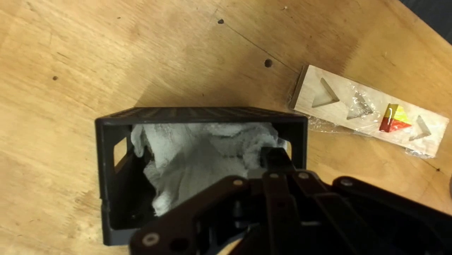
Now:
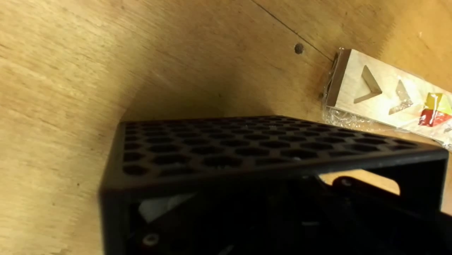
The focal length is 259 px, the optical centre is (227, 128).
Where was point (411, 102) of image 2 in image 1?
[369, 111]
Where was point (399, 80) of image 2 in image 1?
[356, 91]
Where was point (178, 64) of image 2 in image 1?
[173, 71]
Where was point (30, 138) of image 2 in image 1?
[76, 114]
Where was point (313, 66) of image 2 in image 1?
[281, 77]
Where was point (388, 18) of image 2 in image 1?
[351, 40]
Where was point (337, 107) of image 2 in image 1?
[296, 109]
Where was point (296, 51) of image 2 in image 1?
[266, 65]
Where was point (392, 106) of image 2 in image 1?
[350, 112]
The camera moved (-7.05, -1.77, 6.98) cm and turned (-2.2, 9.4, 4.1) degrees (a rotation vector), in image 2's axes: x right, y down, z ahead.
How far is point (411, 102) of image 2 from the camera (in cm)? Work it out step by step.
In image 1: (369, 111)
Lens distortion: small
With the camera's turn undone = (369, 111) rotated by (2.2, -9.4, -4.1) degrees = (317, 95)
Shift in x = 317 - 411 = -94 px
Pixels from centre = 317 - 227 = 90 px
Depth = (focal length × move right - pixels from centre × move ahead) / shift = (259 × (-7.05) - 90 × 6.98) / (-94) = (-1825.95 - 628.2) / (-94) = -2454.15 / (-94) = 26.1 cm
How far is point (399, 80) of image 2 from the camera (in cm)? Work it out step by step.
In image 1: (356, 91)
Lens distortion: small
With the camera's turn undone = (356, 91) rotated by (2.2, -9.4, -4.1) degrees = (304, 76)
Shift in x = 304 - 399 = -95 px
Pixels from centre = 304 - 227 = 77 px
Depth = (focal length × move right - pixels from centre × move ahead) / shift = (259 × (-7.05) - 77 × 6.98) / (-95) = (-1825.95 - 537.46) / (-95) = -2363.41 / (-95) = 24.9 cm
